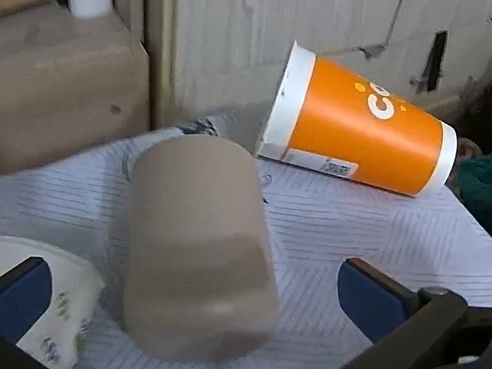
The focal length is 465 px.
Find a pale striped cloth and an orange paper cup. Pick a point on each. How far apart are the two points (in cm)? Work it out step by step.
Pale striped cloth: pixel (372, 231), depth ~ 30.3 cm
Orange paper cup: pixel (359, 131), depth ~ 28.9 cm
Difference across the image ~ 7.0 cm
Depth difference = 30.3 - 28.9 = 1.4 cm
Total distance = sqrt(difference across the image**2 + depth difference**2) = sqrt(7.0**2 + 1.4**2) = 7.1 cm
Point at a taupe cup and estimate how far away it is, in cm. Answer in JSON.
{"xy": [195, 244], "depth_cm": 20.5}
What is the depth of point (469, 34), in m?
0.840
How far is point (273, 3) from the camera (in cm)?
57.3
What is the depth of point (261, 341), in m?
0.209
